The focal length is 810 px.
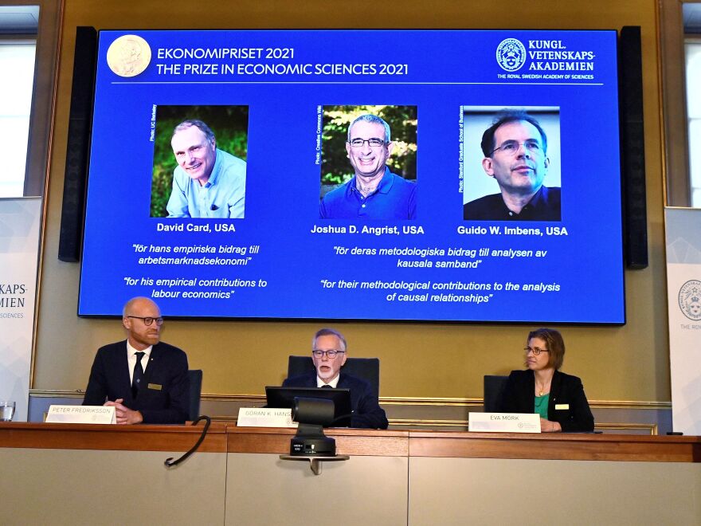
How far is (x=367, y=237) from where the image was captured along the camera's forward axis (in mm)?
4980

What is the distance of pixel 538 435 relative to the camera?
110 inches

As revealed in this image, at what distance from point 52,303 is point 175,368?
167 cm

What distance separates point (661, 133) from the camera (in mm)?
5160

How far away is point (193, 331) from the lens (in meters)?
5.07

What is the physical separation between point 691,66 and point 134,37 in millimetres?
3741

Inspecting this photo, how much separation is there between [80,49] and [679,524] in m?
4.40

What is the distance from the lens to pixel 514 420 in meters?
2.93

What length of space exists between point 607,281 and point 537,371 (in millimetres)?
1078

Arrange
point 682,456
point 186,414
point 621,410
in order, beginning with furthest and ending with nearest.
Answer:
point 621,410 > point 186,414 > point 682,456

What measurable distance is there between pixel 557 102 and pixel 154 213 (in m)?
2.62

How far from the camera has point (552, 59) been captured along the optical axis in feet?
16.8

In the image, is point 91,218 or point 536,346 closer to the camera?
point 536,346

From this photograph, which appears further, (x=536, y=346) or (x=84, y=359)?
(x=84, y=359)

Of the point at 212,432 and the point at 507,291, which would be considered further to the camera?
the point at 507,291

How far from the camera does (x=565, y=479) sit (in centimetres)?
275

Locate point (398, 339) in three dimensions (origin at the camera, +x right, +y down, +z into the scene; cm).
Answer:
(30, 47, 498)

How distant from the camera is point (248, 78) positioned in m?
5.19

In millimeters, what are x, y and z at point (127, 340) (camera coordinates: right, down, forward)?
(-1086, 379, 3945)

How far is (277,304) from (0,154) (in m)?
2.41

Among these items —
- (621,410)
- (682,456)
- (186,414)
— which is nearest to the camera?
(682,456)

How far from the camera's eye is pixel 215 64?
206 inches

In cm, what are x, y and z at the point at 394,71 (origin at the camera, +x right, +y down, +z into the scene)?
(28, -122, 515)
